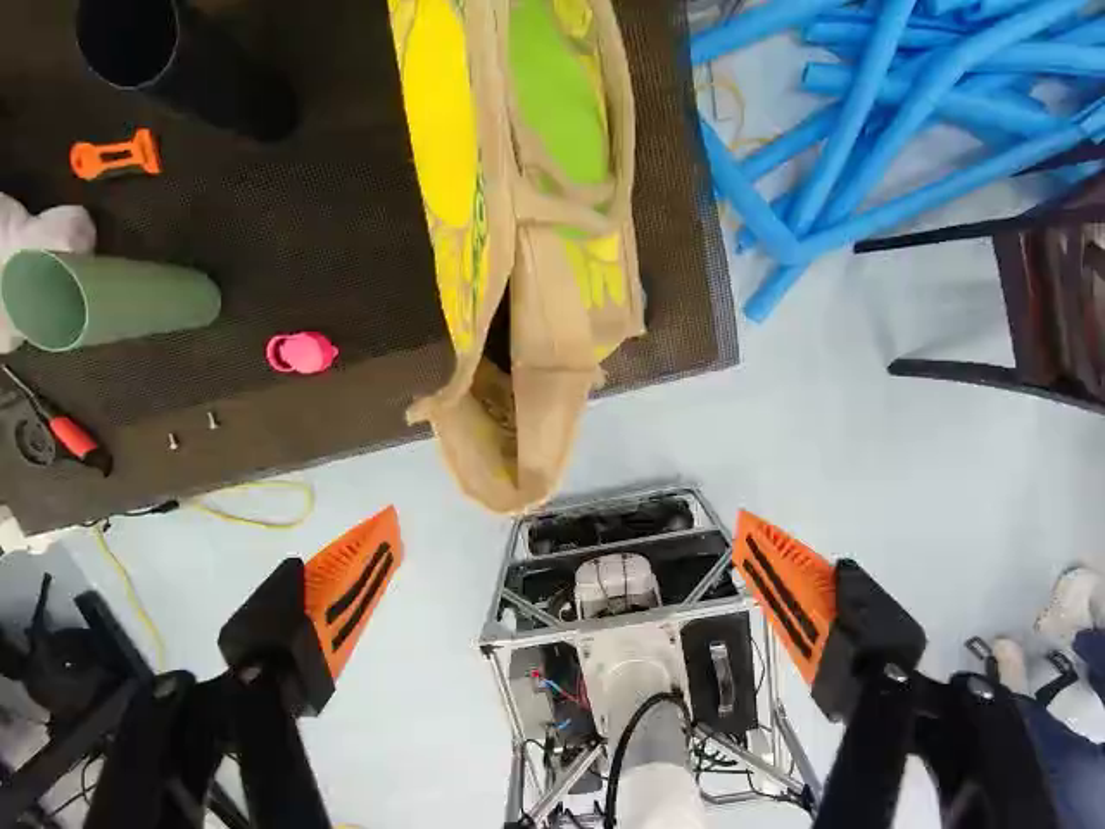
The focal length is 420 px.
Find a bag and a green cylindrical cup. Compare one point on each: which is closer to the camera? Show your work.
Bag: pixel (530, 289), depth ≈ 23.8 cm
Green cylindrical cup: pixel (106, 303), depth ≈ 36.0 cm
Depths: 23.8 < 36.0
Closer to the camera: bag
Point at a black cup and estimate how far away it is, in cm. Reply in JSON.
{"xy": [156, 47], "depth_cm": 33.7}
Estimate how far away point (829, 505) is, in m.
1.29
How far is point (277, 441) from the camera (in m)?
0.55
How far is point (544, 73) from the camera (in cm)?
35.2
